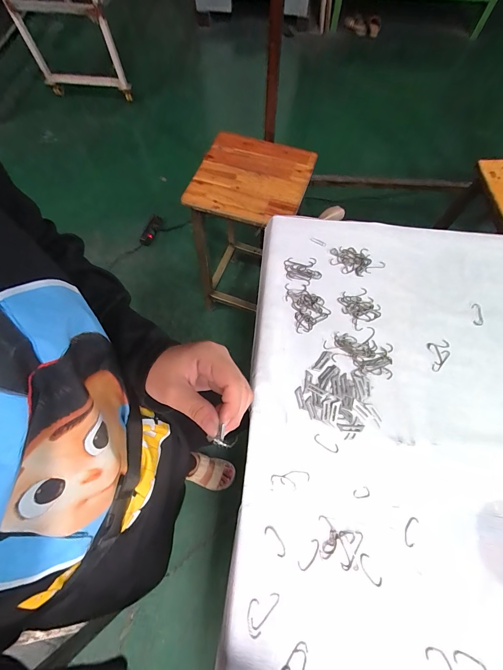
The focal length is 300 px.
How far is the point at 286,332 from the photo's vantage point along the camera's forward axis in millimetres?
458

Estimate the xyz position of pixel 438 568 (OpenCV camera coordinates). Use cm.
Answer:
(21.7, 27.0, 34.8)

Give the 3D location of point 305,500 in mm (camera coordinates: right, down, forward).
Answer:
(66, 205, 372)

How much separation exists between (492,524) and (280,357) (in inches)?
12.96

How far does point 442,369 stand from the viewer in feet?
1.458

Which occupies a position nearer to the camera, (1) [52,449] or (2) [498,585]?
(1) [52,449]

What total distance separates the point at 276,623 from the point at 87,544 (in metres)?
0.228

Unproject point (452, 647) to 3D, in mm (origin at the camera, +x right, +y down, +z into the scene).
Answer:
(215, 334, 322)

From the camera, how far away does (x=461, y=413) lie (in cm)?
42.0

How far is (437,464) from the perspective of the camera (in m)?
0.392

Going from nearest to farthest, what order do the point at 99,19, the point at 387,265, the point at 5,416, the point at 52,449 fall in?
the point at 5,416 < the point at 52,449 < the point at 387,265 < the point at 99,19

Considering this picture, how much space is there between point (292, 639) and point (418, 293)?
1.595 ft

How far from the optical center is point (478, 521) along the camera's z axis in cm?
36.9

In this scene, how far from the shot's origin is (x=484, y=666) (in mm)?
315

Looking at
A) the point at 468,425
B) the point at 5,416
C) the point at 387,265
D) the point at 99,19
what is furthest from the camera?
the point at 99,19

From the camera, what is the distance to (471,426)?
1.351 ft

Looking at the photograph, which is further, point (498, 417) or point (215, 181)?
point (215, 181)

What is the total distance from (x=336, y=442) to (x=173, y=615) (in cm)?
98.2

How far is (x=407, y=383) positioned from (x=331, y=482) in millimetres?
179

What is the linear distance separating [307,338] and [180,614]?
103.9cm

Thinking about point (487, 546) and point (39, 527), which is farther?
point (487, 546)

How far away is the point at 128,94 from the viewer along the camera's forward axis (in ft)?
5.672

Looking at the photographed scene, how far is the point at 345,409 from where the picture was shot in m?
0.414
